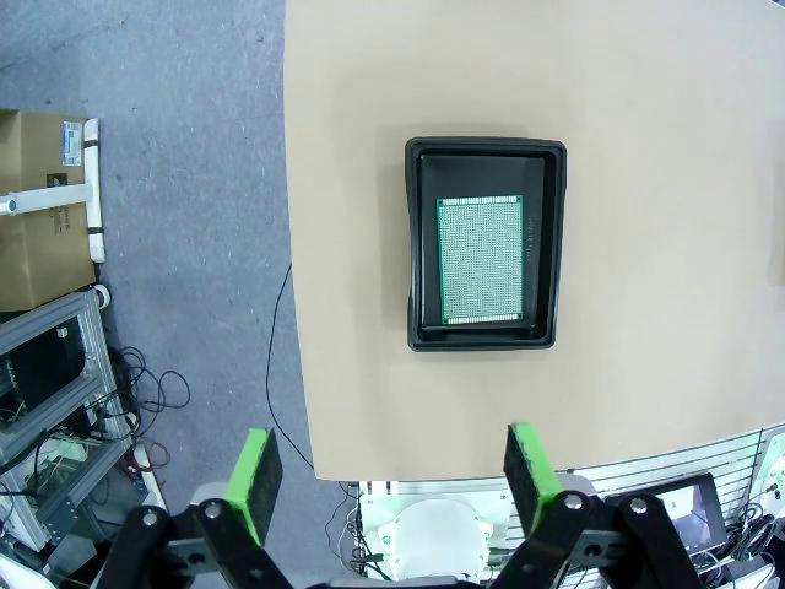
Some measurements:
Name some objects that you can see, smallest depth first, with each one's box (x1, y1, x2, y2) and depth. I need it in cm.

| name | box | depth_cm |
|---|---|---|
| black plastic tray | [406, 137, 567, 351] | 38.1 |
| green perforated circuit board | [437, 195, 524, 325] | 40.0 |
| black tablet | [606, 474, 727, 555] | 61.5 |
| white pipe | [0, 184, 93, 216] | 84.7 |
| aluminum frame | [0, 290, 131, 550] | 88.6 |
| cardboard box | [0, 109, 96, 312] | 103.2 |
| white pipe | [83, 119, 105, 263] | 121.4 |
| white pipe | [134, 443, 168, 512] | 155.0 |

